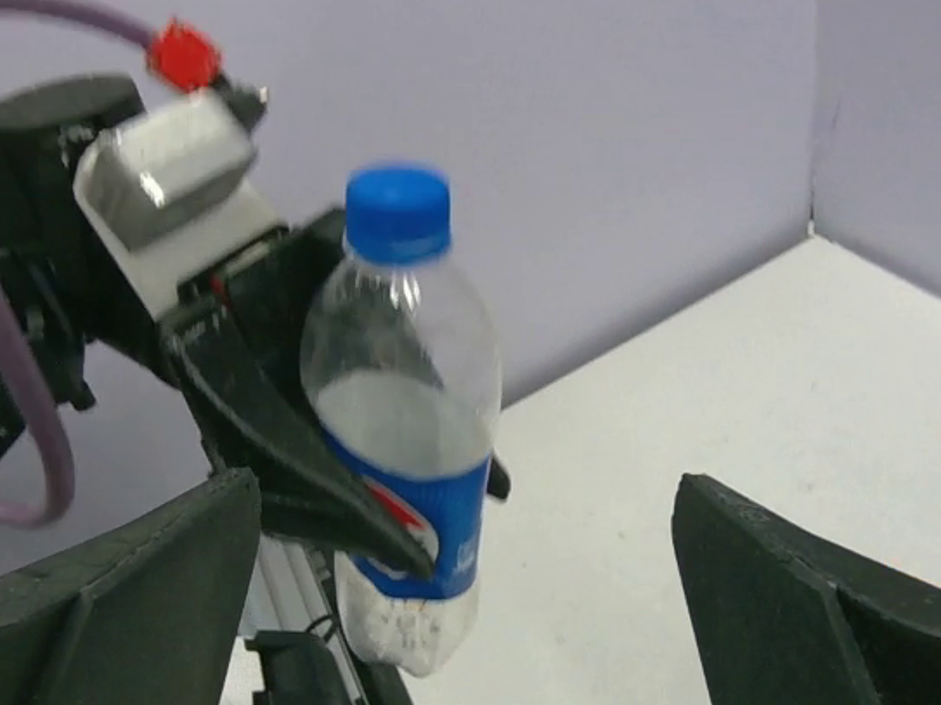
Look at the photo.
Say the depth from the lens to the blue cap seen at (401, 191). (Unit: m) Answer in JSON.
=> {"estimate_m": 0.209}
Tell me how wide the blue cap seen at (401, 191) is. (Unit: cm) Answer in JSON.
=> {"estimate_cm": 2.9}
